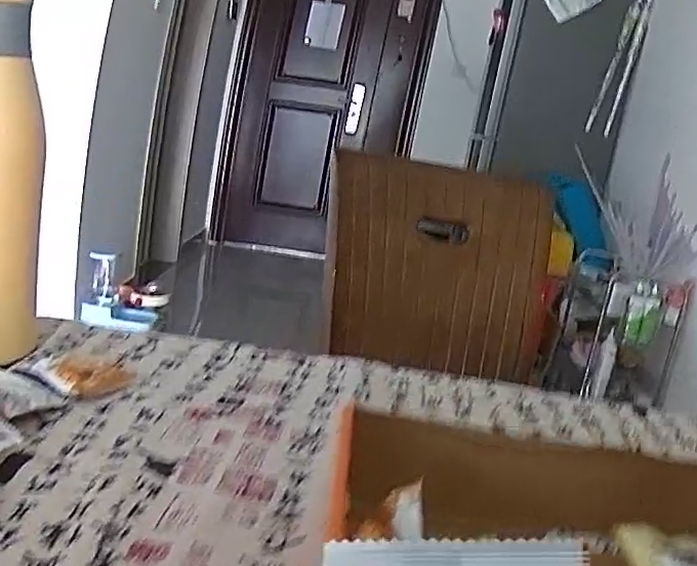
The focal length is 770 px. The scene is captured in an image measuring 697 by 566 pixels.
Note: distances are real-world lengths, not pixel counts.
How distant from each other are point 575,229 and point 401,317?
5.492 feet

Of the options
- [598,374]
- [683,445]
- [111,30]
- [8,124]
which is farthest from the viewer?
[111,30]

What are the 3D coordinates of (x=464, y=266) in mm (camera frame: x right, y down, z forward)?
(190, -29, 1255)

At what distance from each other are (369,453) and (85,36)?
8.345ft

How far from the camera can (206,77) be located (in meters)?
4.10

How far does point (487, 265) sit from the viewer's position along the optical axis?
1267 millimetres

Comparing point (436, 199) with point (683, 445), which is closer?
point (683, 445)

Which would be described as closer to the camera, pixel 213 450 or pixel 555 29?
pixel 213 450

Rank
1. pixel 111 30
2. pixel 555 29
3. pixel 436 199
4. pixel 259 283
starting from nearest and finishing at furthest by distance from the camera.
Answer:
pixel 436 199 → pixel 111 30 → pixel 555 29 → pixel 259 283

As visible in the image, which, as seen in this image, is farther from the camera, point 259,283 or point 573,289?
point 259,283

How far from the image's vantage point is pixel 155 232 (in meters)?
3.99

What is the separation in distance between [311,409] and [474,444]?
0.20m

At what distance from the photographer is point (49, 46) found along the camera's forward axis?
255.7 centimetres

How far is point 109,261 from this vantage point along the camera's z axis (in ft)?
9.46

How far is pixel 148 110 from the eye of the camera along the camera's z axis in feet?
10.86

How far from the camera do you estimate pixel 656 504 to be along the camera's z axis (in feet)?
1.42

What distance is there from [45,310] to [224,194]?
2.20 metres

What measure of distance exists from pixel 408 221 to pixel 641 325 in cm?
104.0

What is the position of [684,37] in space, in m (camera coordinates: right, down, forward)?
(1.143, -0.927, 2.462)

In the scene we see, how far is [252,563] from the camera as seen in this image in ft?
1.24

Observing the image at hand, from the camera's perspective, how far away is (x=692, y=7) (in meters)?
2.40

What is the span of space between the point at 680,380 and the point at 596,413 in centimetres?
152.4

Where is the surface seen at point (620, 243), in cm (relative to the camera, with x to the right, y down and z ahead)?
(88.6, -15.0, 242.1)
